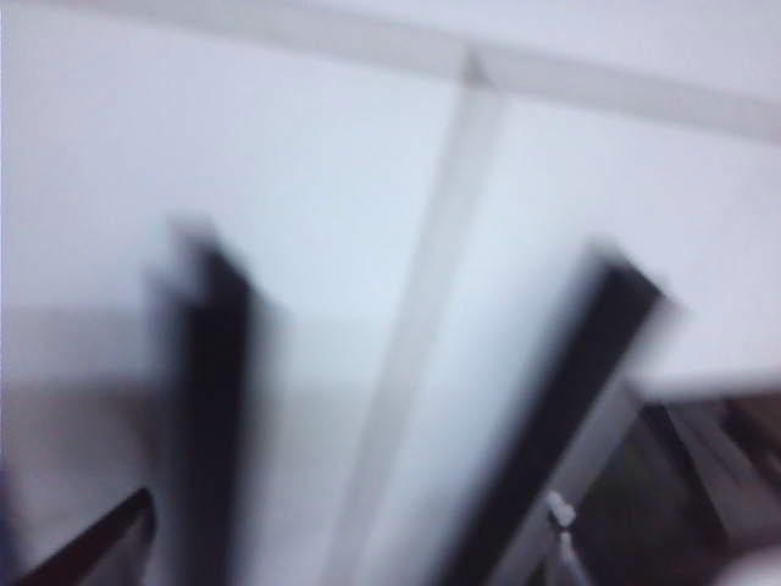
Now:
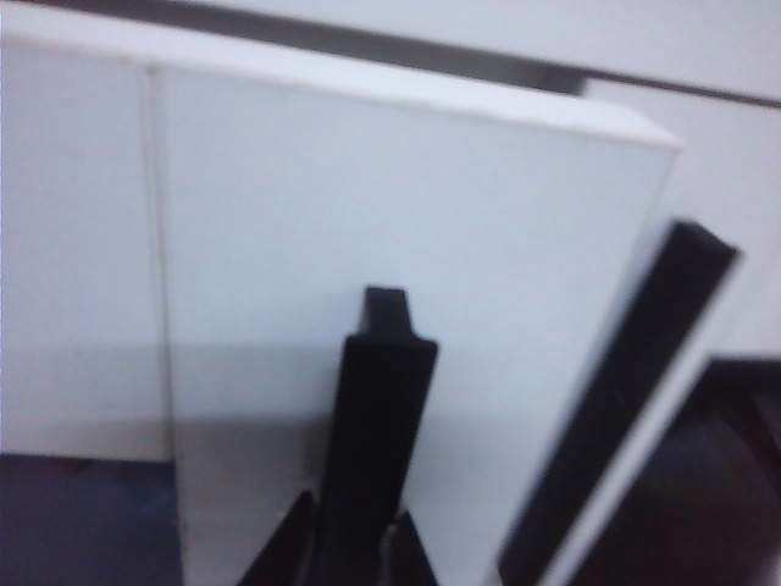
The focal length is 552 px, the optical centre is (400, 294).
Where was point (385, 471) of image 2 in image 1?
moved
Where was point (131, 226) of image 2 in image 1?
out of view
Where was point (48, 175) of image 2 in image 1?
out of view
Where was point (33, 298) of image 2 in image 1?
out of view
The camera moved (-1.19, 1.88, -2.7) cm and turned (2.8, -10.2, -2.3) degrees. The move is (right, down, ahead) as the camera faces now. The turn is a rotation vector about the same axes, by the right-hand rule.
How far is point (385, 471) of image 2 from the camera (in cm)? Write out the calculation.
Same point in image 1: it moved, so can't triangulate
Depth by eye ≈ 8.4 cm
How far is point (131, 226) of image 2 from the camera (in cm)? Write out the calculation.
Same point in image 1: out of view, so can't triangulate
Depth by eye ≈ 7.7 cm
